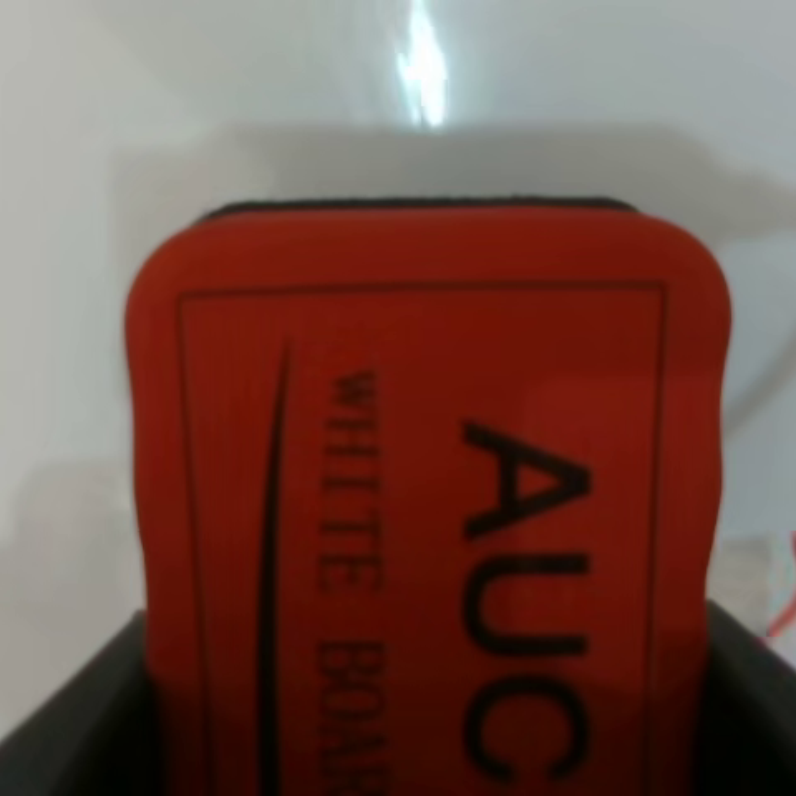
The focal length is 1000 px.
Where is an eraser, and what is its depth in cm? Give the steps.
Position in the image: (428, 499)
Opposite edges: (136, 497), (718, 497)
Apparent size = 718 − 136 = 582 px
Physical size ≈ 5.3 cm
Depth = focal length × physical size ÷ apparent size = 1000 × 5.3 ÷ 582 = 9.1 cm
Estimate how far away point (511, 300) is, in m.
0.088
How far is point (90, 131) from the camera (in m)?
0.177
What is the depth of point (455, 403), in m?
0.090
